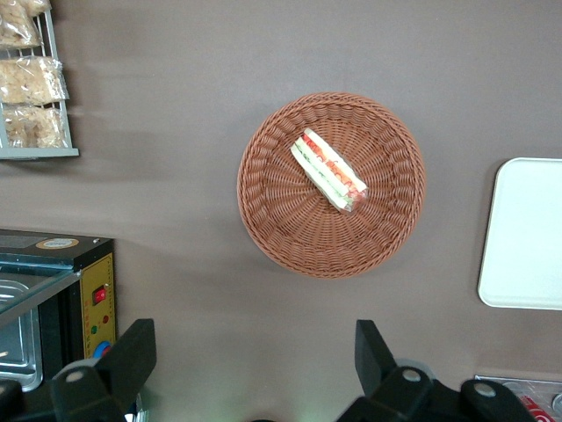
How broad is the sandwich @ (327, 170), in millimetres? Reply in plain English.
Width-wise, the sandwich @ (327, 170) comes in at 53 mm.
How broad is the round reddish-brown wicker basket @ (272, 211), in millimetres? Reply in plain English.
Width-wise, the round reddish-brown wicker basket @ (272, 211) comes in at 291 mm.
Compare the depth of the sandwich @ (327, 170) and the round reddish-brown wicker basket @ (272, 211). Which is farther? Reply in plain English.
Depth comparison of the sandwich @ (327, 170) and the round reddish-brown wicker basket @ (272, 211): the farther is the round reddish-brown wicker basket.
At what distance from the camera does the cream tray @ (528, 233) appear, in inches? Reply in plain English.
Looking through the camera, the cream tray @ (528, 233) is about 23.0 in away.
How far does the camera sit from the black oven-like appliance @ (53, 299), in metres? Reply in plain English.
The range from the camera to the black oven-like appliance @ (53, 299) is 0.495 m.
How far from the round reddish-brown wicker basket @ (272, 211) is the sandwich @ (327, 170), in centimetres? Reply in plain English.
In the real scene, the sandwich @ (327, 170) and the round reddish-brown wicker basket @ (272, 211) are separated by 14.2 cm, point to point.
